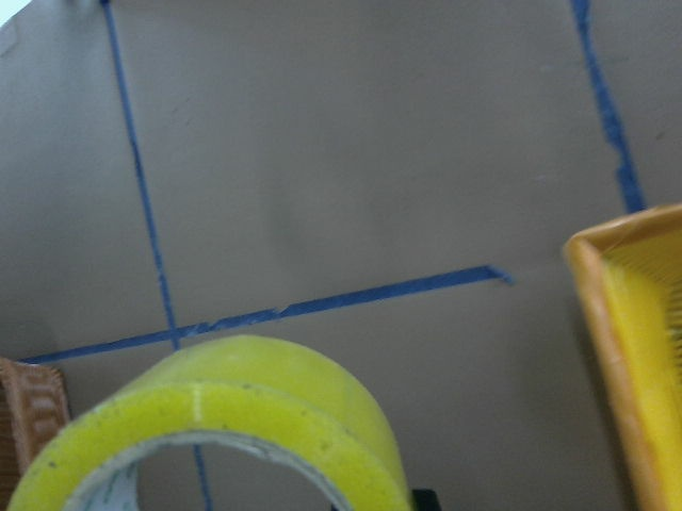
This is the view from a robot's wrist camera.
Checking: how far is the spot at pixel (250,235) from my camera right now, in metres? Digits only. 0.425
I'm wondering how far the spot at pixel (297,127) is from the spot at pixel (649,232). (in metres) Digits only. 0.263
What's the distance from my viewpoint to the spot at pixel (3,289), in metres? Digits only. 0.618
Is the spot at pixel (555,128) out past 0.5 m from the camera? No.
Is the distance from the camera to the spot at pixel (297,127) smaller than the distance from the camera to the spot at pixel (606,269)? No.
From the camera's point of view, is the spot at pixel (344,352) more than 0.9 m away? No.
